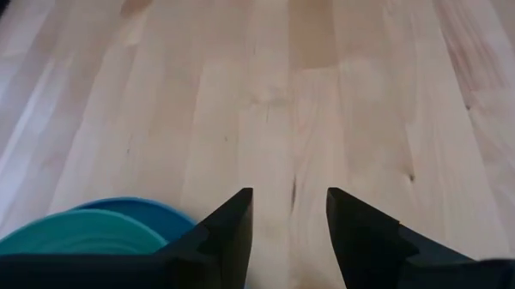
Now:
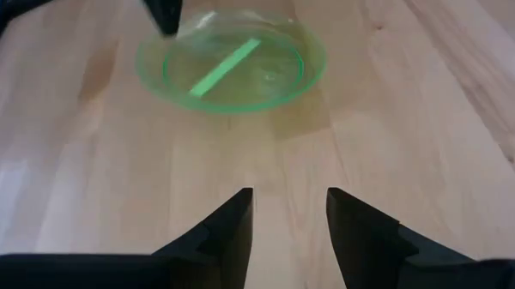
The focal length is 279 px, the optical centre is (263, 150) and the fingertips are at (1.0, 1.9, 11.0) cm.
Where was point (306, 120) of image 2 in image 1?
[319, 55]
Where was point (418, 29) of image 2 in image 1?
[427, 0]
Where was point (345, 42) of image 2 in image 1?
[365, 0]
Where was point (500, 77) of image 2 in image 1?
[479, 46]
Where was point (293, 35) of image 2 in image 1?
out of view
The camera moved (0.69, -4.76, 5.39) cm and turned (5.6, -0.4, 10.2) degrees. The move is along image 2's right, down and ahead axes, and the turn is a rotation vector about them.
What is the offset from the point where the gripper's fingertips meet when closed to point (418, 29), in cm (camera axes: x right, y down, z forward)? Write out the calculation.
In image 1: (427, 0)
Lens distortion: small
Corrected for the turn = (427, 0) rotated by (-5.6, 0.4, -10.2) degrees = (396, 8)
Shift in x = 396 - 418 = -22 px
Pixels from centre = 396 - 263 = 133 px
Depth = (focal length * move right - pixels from centre * move ahead) / shift = (279 * 0.69 - 133 * 5.39) / (-22) = (192.51 - 716.87) / (-22) = -524.36 / (-22) = 23.8 cm
Right of the camera ≈ 13.4 cm
Down from the camera ≈ -10.5 cm
From the fingertips = (right, down, depth) - fingertips = (13.4, -10.5, 23.8) - (1.0, 1.9, 11.0) = (12.4, -12.4, 12.8) cm
Between the fingers? no
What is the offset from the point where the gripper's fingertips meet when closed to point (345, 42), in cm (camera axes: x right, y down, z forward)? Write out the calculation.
In image 1: (365, 0)
Lens distortion: small
Corrected for the turn = (365, 0) rotated by (-5.6, 0.4, -10.2) degrees = (338, 18)
Shift in y = 18 - 42 = -24 px
Pixels from centre = 18 - 150 = -132 px
Depth = (focal length * move down - pixels from centre * move ahead) / shift = (279 * (-4.76) - (-132) * 5.39) / (-24) = (-1328.04 - (-711.48)) / (-24) = -616.56 / (-24) = 25.7 cm
Right of the camera ≈ 7.7 cm
Down from the camera ≈ -10.1 cm
From the fingertips = (right, down, depth) - fingertips = (7.7, -10.1, 25.7) - (1.0, 1.9, 11.0) = (6.7, -12.0, 14.7) cm
Between the fingers? no
